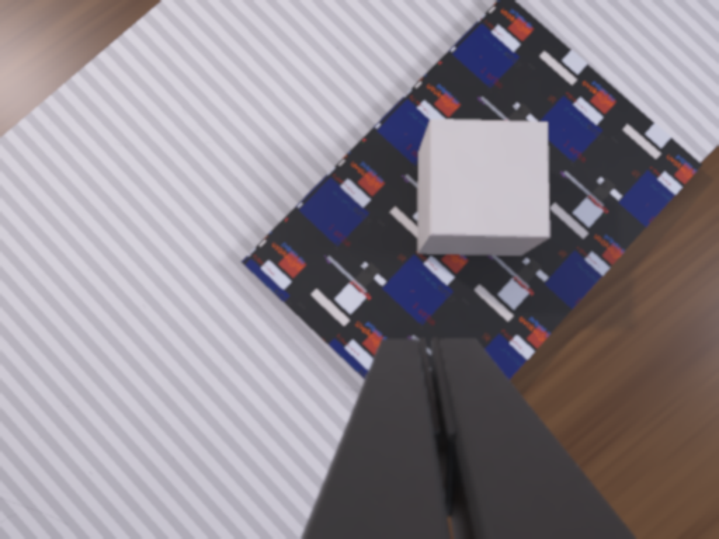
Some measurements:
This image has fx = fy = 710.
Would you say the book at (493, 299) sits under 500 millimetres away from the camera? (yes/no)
yes
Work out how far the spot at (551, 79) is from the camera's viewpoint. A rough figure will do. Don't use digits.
three hundred twenty-seven millimetres
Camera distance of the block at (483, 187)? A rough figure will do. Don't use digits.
two hundred seventy-two millimetres
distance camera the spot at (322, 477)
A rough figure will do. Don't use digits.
three hundred ten millimetres
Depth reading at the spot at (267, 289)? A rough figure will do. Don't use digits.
three hundred twenty-one millimetres
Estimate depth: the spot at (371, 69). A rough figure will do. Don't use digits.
three hundred thirty-six millimetres
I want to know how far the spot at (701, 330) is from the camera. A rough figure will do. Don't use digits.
three hundred twenty-three millimetres
